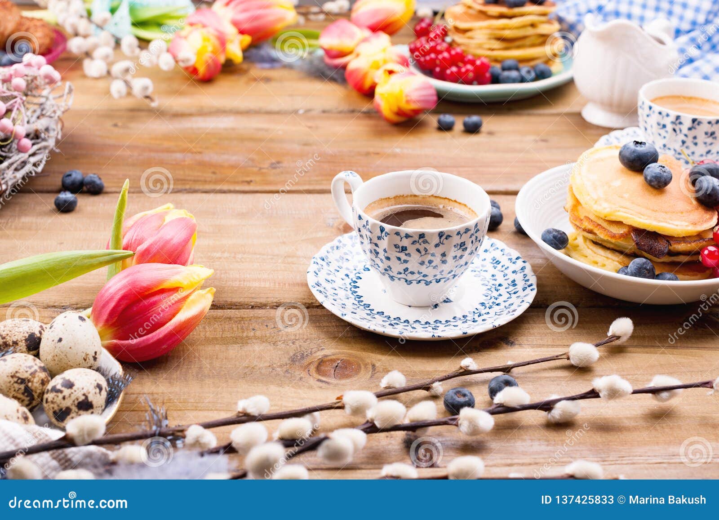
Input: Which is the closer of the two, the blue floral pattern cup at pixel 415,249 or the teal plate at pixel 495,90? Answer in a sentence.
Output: Looking at the blue floral pattern cup at pixel 415,249 and the teal plate at pixel 495,90, the camera sits closer to the blue floral pattern cup.
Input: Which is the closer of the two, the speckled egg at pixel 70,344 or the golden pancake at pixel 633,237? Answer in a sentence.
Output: Looking at the speckled egg at pixel 70,344 and the golden pancake at pixel 633,237, the camera sits closer to the speckled egg.
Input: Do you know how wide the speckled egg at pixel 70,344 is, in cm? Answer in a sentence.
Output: The speckled egg at pixel 70,344 is approximately 3 centimeters in width.
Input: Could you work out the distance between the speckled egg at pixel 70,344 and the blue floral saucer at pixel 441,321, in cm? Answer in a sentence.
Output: The Euclidean distance from the speckled egg at pixel 70,344 to the blue floral saucer at pixel 441,321 measures 20 centimeters.
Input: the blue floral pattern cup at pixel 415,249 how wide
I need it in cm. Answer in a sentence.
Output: The blue floral pattern cup at pixel 415,249 is roughly 7 centimeters across.
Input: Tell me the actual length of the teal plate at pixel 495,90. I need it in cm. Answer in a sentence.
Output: Tip to tip, the teal plate at pixel 495,90 measures about 13 centimeters.
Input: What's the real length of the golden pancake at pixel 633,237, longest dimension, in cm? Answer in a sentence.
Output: Based on the photo, the length of the golden pancake at pixel 633,237 is estimated at 8 centimeters.
